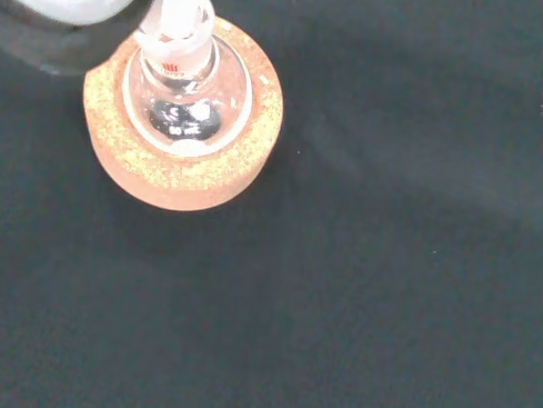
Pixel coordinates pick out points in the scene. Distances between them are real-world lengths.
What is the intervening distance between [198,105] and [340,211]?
0.084m

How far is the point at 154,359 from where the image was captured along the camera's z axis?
0.905 ft

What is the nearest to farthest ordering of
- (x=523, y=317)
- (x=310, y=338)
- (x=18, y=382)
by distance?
(x=18, y=382) → (x=310, y=338) → (x=523, y=317)

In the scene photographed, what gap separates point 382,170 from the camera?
31.7cm

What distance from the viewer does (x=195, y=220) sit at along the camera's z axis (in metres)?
0.294

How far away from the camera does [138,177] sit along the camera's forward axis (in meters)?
0.268

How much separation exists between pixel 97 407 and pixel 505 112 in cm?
23.4

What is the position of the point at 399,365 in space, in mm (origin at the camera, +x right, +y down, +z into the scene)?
(56, 71, 293)

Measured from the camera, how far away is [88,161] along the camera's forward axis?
293mm

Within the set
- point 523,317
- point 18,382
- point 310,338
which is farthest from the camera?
point 523,317

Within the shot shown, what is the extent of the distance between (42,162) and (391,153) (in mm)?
155

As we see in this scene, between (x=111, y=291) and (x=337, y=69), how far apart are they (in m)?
0.147

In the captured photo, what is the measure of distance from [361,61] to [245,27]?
58 mm

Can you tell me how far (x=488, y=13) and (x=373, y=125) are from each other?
0.093 m

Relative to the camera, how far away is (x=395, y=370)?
11.50 inches

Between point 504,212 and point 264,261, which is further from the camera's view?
point 504,212

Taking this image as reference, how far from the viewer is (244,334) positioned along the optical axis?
11.22 inches

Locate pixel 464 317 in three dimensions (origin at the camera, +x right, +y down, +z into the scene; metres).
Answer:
(0.088, 0.052, 0.305)

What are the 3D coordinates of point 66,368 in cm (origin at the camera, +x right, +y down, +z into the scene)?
(-8.0, 6.4, 26.9)

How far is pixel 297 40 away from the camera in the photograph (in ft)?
1.073

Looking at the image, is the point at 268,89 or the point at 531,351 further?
the point at 531,351

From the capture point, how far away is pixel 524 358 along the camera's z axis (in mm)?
305

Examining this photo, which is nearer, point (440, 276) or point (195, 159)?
point (195, 159)
